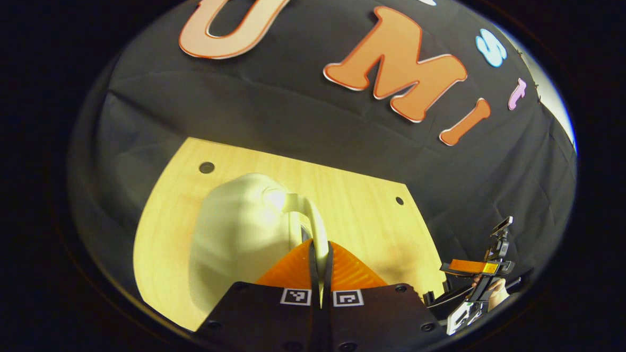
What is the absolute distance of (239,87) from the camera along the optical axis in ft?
1.136

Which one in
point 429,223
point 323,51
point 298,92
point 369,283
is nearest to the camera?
point 369,283

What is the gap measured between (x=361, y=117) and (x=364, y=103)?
0.054m

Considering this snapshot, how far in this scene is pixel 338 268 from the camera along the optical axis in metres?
0.095

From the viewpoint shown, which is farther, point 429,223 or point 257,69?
point 429,223

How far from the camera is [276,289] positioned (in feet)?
0.217

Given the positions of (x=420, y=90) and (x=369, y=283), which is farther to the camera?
(x=420, y=90)

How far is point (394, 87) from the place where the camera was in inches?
13.17

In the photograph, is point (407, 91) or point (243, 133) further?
point (243, 133)

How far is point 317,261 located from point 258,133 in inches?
19.02

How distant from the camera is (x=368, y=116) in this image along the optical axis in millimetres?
437

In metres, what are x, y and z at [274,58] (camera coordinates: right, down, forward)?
(-0.090, -0.297, 0.285)

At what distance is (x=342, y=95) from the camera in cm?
37.5

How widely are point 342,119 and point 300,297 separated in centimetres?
46.8

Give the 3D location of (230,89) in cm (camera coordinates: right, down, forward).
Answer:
(-21.6, -25.1, 34.7)

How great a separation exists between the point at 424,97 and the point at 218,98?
56.7 centimetres

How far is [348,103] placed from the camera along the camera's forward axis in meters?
0.394

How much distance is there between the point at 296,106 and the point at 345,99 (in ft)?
0.430

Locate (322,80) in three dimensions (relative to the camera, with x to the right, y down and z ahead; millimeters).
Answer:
(19, -256, 341)

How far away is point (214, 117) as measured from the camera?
16.80 inches

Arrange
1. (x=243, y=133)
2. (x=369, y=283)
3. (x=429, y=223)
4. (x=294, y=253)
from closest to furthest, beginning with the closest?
1. (x=369, y=283)
2. (x=294, y=253)
3. (x=243, y=133)
4. (x=429, y=223)

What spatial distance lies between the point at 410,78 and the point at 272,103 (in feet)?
1.208

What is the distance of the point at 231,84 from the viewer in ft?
1.087
